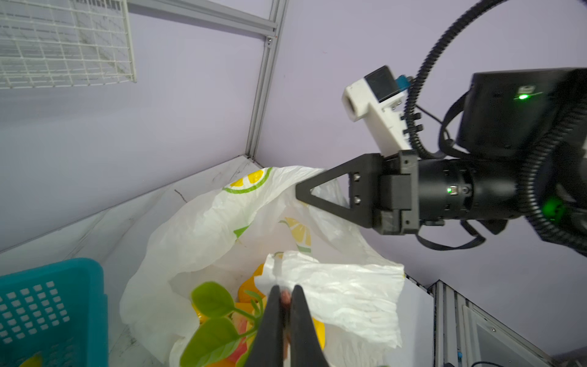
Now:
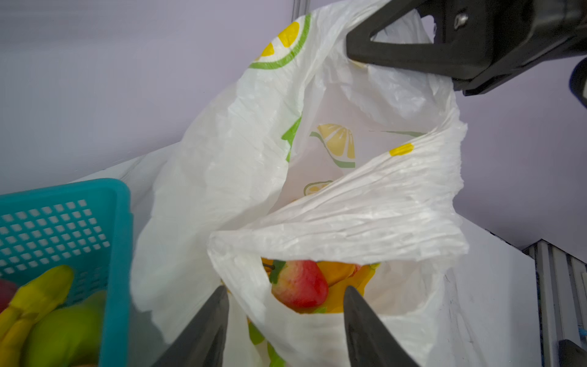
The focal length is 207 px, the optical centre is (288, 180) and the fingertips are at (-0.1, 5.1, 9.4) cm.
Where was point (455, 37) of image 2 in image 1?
[355, 209]
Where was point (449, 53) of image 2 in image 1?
[352, 217]
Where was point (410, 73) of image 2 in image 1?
[333, 215]
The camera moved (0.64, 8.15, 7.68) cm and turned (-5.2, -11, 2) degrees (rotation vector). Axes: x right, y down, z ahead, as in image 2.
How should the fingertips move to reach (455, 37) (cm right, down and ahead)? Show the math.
In image 1: (355, 209)
Lens distortion: small, but non-square pixels can throw off triangulation
Estimated depth ≈ 11.5 cm
Right of the camera ≈ 9.4 cm
Down from the camera ≈ -7.5 cm
Offset = (right, down, depth) - fingertips = (9.4, -7.5, 11.5) - (-0.1, 5.1, 9.4) = (9.5, -12.6, 2.1) cm
Between the fingers? no
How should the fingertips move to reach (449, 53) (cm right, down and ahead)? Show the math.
In image 1: (352, 217)
Lens distortion: small, but non-square pixels can throw off triangulation
Estimated depth ≈ 11.6 cm
Right of the camera ≈ 9.1 cm
Down from the camera ≈ -6.7 cm
Offset = (right, down, depth) - fingertips = (9.1, -6.7, 11.6) - (-0.1, 5.1, 9.4) = (9.2, -11.8, 2.2) cm
Between the fingers? no
